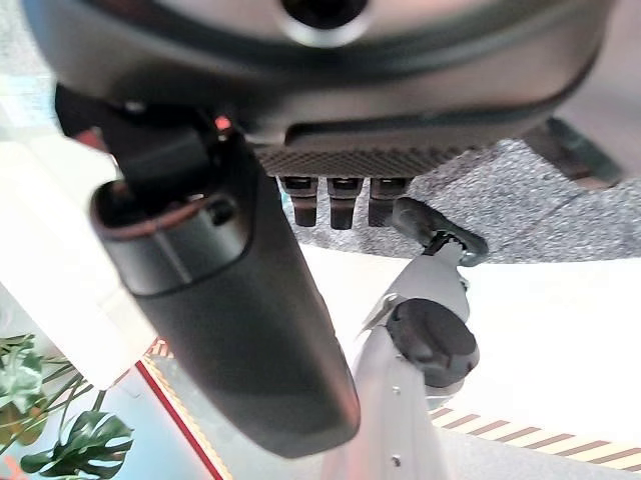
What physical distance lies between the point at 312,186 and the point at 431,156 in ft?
0.262

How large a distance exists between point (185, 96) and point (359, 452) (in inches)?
9.16

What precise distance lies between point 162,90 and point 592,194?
0.590 m

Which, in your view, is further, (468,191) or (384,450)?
(468,191)

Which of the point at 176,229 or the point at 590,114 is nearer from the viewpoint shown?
the point at 176,229

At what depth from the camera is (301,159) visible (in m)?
0.083

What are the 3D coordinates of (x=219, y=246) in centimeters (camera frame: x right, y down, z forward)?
(-1.8, -0.1, 5.5)

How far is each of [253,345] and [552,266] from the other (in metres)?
0.611

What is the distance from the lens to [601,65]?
68 mm

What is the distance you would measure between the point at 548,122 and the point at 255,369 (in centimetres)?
10.1

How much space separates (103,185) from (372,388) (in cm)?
24.3

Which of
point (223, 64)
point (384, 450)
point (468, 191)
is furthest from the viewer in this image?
point (468, 191)

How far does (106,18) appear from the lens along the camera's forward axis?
0.039 m

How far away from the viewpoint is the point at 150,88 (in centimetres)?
4.9

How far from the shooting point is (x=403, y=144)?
0.065 metres

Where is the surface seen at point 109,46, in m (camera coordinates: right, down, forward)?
(-0.029, -0.028, 0.042)

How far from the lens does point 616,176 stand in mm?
102

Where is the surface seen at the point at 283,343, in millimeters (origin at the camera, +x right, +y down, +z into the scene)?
(-8, 22, 72)

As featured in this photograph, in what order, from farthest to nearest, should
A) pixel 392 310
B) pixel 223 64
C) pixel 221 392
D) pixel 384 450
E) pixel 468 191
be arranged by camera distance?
1. pixel 468 191
2. pixel 392 310
3. pixel 384 450
4. pixel 221 392
5. pixel 223 64

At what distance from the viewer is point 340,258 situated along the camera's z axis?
719mm

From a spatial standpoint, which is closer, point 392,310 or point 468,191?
point 392,310

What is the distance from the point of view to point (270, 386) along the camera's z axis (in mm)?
75

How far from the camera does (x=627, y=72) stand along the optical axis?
0.231 feet
